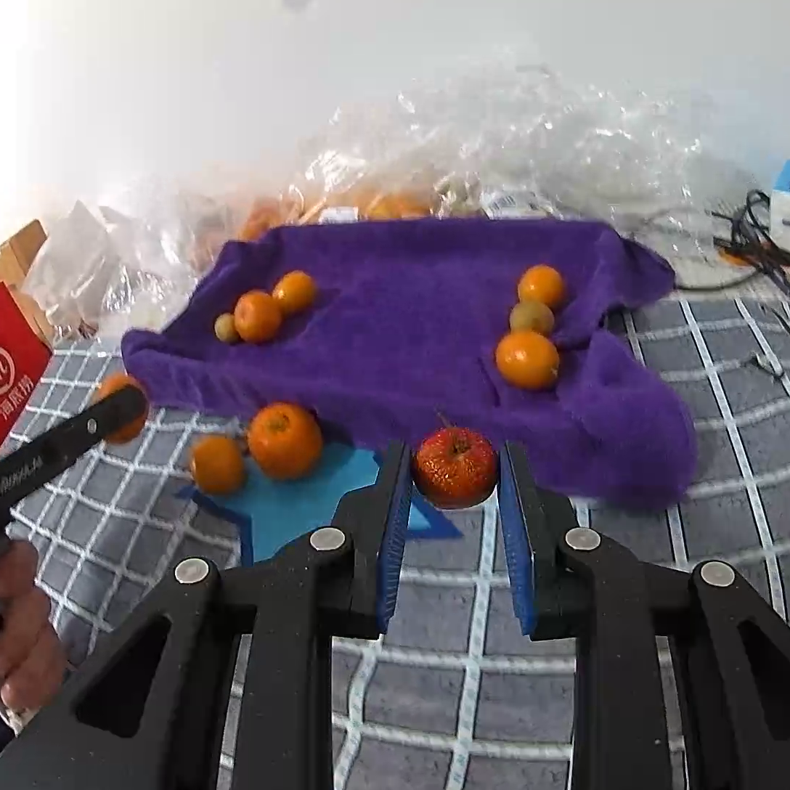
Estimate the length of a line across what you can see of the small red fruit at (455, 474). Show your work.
Physical size ≈ 2.2 cm
Edge pixels: (455, 427), (455, 509)
Apparent size = 509 - 427 = 82 px
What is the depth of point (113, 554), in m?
0.192
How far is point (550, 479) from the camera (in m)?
0.197
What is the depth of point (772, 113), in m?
0.367
